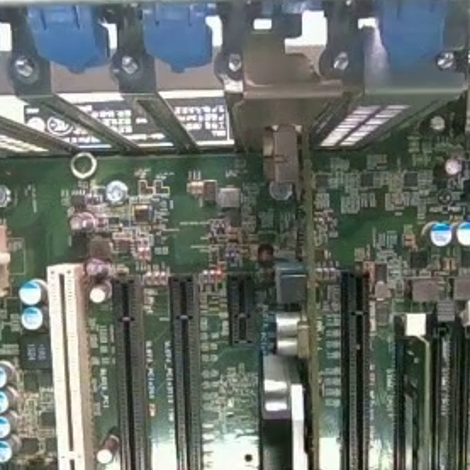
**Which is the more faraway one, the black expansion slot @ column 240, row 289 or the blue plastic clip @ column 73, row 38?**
black expansion slot

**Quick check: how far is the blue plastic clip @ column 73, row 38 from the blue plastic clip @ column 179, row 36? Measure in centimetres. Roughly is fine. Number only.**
2

